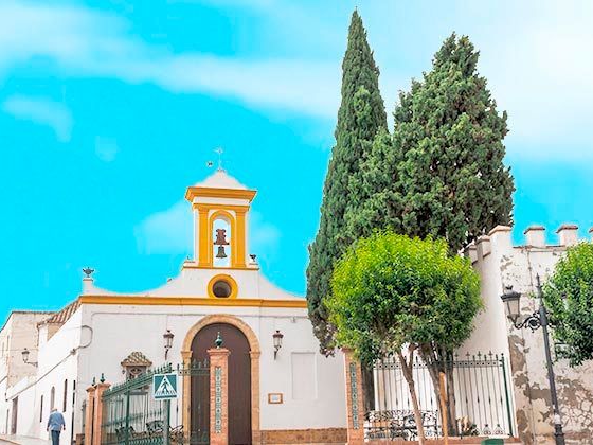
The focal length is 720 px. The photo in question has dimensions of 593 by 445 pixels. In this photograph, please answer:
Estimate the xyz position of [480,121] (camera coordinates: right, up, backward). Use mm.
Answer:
(4725, 2601, -18603)

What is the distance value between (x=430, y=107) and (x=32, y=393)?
23599 mm

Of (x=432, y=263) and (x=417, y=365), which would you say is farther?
(x=417, y=365)

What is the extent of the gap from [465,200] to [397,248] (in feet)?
9.47

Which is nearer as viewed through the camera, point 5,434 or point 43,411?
point 43,411

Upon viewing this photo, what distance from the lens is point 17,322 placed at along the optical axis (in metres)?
46.2

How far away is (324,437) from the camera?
23.1 metres

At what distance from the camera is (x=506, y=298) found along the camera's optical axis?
13.7 m

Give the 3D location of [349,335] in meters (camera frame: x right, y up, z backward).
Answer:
(1.18, -2.49, -15.93)

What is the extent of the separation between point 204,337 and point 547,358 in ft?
42.9

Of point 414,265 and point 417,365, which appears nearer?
point 414,265

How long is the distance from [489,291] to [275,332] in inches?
337

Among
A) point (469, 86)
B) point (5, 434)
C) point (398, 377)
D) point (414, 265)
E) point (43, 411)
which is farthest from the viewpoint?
point (5, 434)

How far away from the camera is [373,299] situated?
15.6 m

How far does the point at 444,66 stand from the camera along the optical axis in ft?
62.7

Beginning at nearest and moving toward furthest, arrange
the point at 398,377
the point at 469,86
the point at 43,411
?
1. the point at 469,86
2. the point at 398,377
3. the point at 43,411

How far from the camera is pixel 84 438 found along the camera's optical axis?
69.3 feet

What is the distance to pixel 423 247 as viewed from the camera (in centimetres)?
1586

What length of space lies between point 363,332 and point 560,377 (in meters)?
4.61

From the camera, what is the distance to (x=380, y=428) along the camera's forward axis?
16.0m

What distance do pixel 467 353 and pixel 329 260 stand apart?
15.9 feet

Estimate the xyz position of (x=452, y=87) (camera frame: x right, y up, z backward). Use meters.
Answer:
(3.94, 3.41, -18.25)

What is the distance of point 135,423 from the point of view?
1575 centimetres
